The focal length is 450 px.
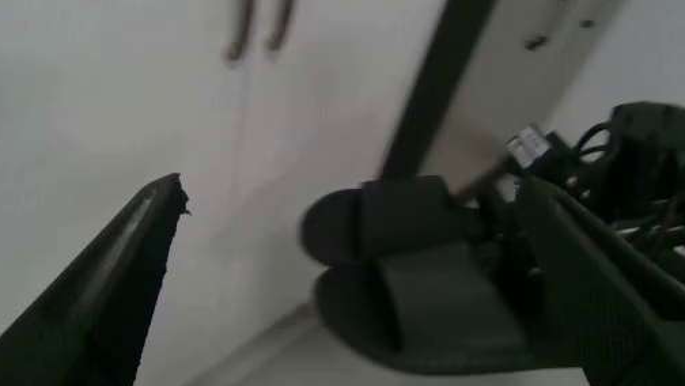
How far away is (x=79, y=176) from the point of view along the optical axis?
222 mm

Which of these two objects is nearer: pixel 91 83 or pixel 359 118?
pixel 91 83

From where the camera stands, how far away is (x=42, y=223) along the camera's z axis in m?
0.216

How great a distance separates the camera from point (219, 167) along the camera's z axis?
11.91 inches

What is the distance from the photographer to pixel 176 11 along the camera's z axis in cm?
23.0

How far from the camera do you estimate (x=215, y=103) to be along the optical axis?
0.277 meters

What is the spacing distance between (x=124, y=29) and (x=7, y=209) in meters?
0.104

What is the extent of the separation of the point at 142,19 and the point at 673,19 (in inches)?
48.06

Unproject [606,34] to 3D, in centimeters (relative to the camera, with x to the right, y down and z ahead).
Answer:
(65.1, -39.1, 113.2)

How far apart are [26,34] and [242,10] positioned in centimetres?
12.1

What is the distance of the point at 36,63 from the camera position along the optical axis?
0.186 metres

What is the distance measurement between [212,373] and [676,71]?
1.211 m

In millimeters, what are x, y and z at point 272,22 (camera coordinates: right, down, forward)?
(-46, -111, 288)

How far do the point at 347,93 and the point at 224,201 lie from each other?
148 millimetres

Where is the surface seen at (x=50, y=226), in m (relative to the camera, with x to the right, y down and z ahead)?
(-0.152, 0.017, 0.220)

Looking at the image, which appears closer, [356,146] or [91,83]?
[91,83]

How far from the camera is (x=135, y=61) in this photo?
0.223 meters

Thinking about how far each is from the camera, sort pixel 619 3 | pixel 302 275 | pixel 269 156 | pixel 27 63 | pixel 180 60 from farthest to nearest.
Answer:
pixel 619 3, pixel 302 275, pixel 269 156, pixel 180 60, pixel 27 63

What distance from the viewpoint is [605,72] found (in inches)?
45.93

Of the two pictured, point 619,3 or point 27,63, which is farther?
point 619,3

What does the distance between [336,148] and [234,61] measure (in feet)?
0.516

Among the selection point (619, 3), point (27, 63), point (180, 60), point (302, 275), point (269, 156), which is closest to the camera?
point (27, 63)

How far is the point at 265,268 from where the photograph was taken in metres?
0.406
